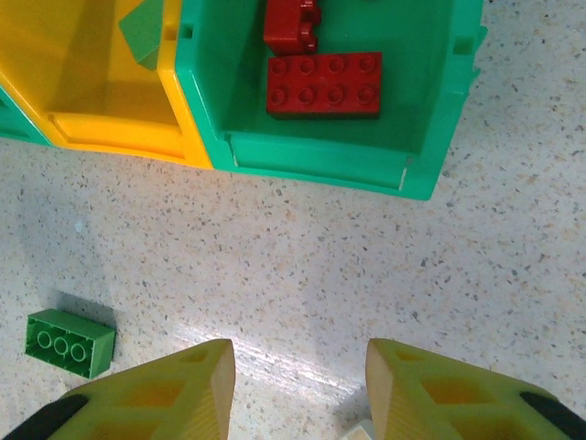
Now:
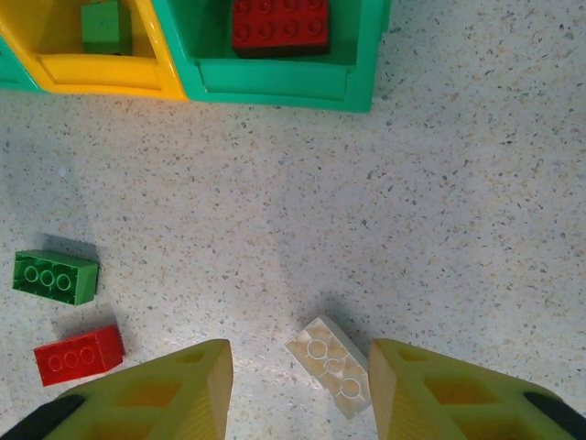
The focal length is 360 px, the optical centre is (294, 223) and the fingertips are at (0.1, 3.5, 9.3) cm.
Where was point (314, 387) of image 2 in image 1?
out of view
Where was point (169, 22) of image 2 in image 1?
[197, 98]
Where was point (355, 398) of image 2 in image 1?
out of view
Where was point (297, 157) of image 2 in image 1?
[339, 234]
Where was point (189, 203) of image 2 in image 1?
[215, 274]
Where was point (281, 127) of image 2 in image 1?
[322, 199]
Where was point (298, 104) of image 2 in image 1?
[344, 184]
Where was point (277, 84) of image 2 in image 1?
[321, 165]
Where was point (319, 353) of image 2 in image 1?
out of view
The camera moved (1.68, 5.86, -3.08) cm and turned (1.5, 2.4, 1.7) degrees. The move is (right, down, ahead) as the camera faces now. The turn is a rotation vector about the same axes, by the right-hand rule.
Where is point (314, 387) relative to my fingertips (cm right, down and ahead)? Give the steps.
Same point in image 1: out of view, so can't triangulate
Depth ~ 25.7 cm
Right of the camera = (x - centre x) * depth / focal length = (314 - 294) * 25.7 / 360 = 1.4 cm
Down from the camera = (y - centre y) * depth / focal length = (387 - 223) * 25.7 / 360 = 11.7 cm
Offset = (right, down, depth) - fingertips = (1.4, 11.7, 25.7) - (0.1, 3.5, 9.3) = (1.3, 8.2, 16.4) cm
Would the fingertips close on that exact spot? no
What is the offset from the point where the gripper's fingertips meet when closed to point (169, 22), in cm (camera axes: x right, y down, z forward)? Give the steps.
Same point in image 1: (197, 98)
Lens distortion: small
With the camera's turn undone = (197, 98) rotated by (-1.5, -2.4, -1.7) degrees = (178, 110)
Parallax in y = 110 - 22 = 88 px
Pixels from centre = 110 - 223 = -113 px
Depth = (focal length * move down - pixels from centre * move ahead) / parallax = (360 * 5.86 - (-113) * (-3.08)) / 88 = (2109.6 - 348.04) / 88 = 1761.56 / 88 = 20.0 cm
Right of the camera = (x - centre x) * depth / focal length = (169 - 294) * 20.0 / 360 = -6.9 cm
Down from the camera = (y - centre y) * depth / focal length = (22 - 223) * 20.0 / 360 = -11.2 cm
Offset = (right, down, depth) - fingertips = (-6.9, -11.2, 20.0) - (0.1, 3.5, 9.3) = (-7.0, -14.7, 10.7) cm
Would the fingertips close on that exact spot? no
